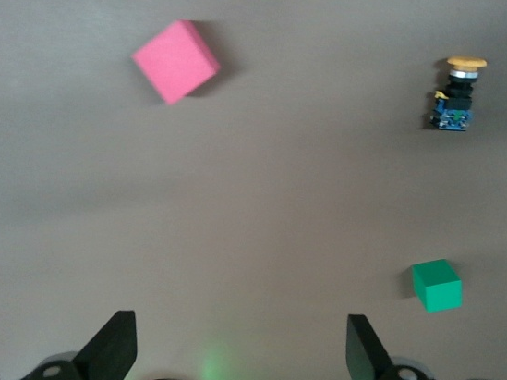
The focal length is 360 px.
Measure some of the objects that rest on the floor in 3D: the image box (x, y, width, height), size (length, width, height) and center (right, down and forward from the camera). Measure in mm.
green cube: [412, 260, 50, 53], [55, 53, 51], [262, 136, 508] mm

